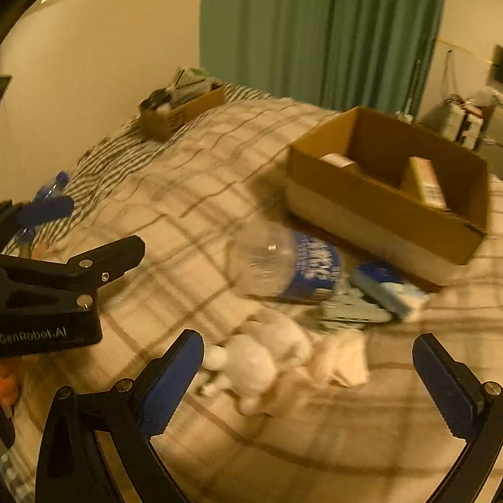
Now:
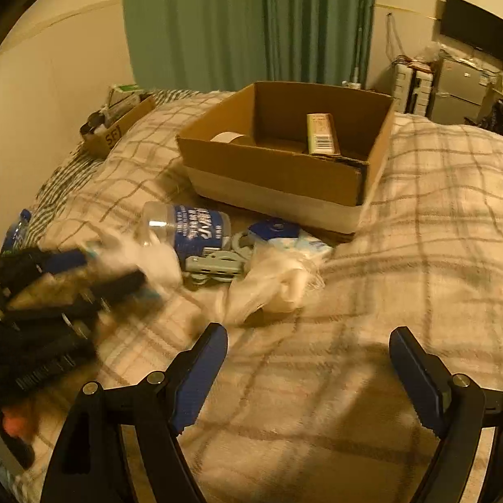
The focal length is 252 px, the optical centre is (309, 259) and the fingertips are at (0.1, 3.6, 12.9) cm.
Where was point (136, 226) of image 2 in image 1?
[227, 234]
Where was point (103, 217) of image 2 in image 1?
[184, 212]
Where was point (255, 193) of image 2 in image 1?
[368, 230]
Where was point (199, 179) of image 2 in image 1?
[298, 196]
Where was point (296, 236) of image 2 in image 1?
[401, 281]
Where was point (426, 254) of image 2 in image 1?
out of view
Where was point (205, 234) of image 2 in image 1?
[321, 275]
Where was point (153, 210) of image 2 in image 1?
[267, 232]
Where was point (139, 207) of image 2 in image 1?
[232, 213]
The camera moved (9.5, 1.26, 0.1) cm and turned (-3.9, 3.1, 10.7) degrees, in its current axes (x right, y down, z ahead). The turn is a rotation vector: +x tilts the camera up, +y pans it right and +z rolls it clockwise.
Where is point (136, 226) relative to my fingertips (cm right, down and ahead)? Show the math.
In image 1: (227, 234)
Lens distortion: too large to triangulate
Depth ≈ 22.7 cm
Right of the camera ≈ -19.0 cm
Down from the camera ≈ -3.7 cm
From the fingertips = (right, down, depth) − fingertips = (-19.0, -3.7, 22.7) − (0.1, 3.6, 12.9) = (-19.1, -7.3, 9.8) cm
Between the fingers? no
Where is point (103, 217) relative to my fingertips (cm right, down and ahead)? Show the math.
In image 1: (184, 212)
Lens distortion: too large to triangulate
Depth ≈ 21.6 cm
Right of the camera ≈ -23.8 cm
Down from the camera ≈ -4.9 cm
From the fingertips = (right, down, depth) − fingertips = (-23.8, -4.9, 21.6) − (0.1, 3.6, 12.9) = (-23.9, -8.5, 8.7) cm
Between the fingers? no
